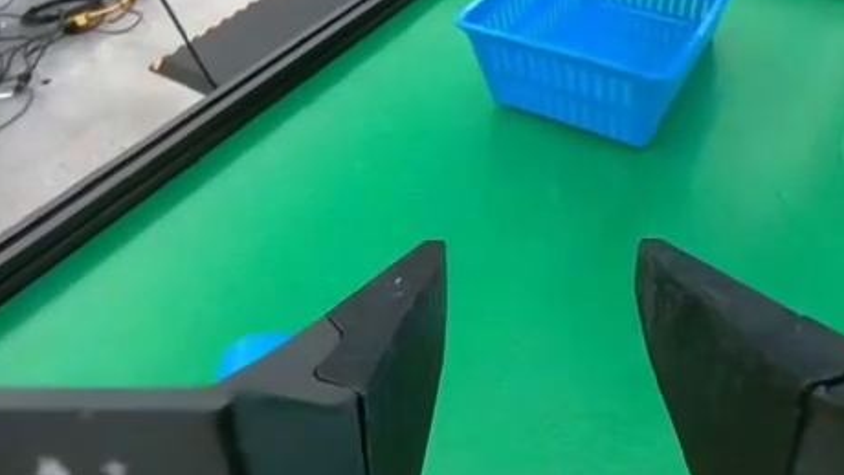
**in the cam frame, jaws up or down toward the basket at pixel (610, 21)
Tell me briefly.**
Up, in the image.

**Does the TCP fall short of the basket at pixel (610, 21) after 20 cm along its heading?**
yes

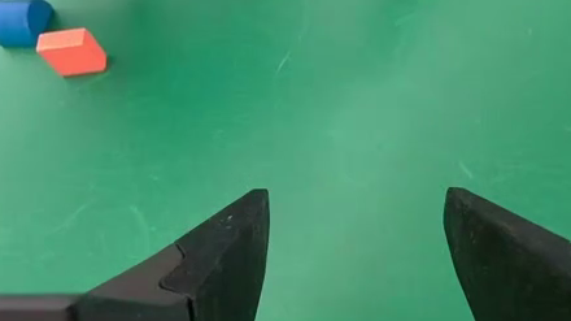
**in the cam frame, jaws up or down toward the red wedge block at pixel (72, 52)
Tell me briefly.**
Up, in the image.

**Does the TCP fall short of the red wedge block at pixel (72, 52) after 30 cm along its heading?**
no

